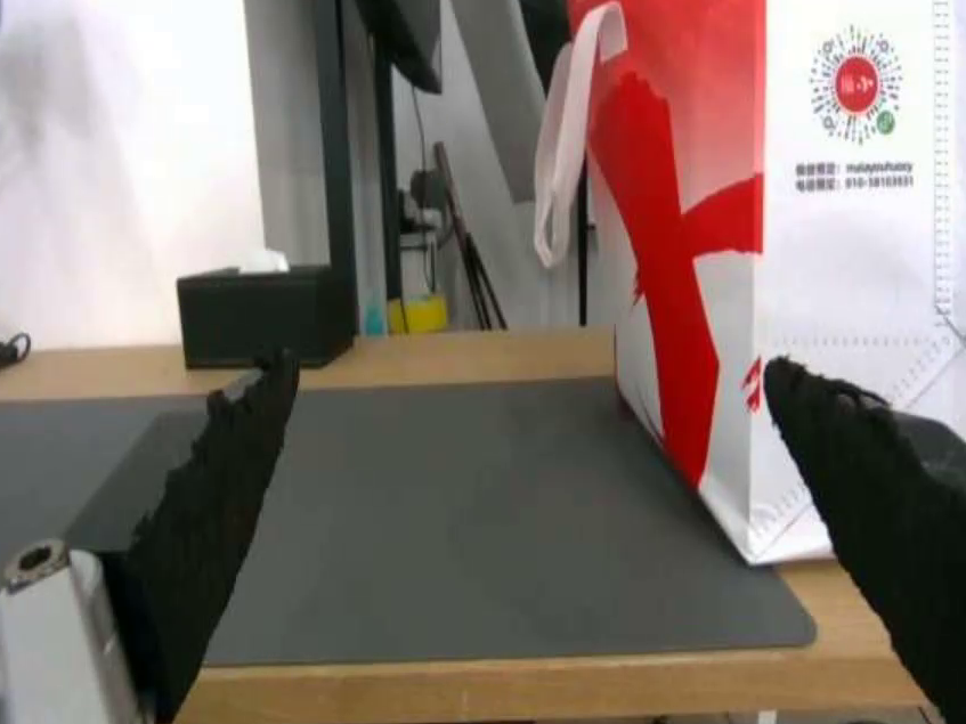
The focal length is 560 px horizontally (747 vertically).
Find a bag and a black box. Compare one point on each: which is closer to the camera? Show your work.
Bag: pixel (762, 103), depth ≈ 28.0 cm
Black box: pixel (241, 316), depth ≈ 71.7 cm
Comparison: 28.0 < 71.7
Closer: bag
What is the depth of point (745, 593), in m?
0.289
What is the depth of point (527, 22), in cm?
170.4
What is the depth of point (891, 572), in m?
0.088
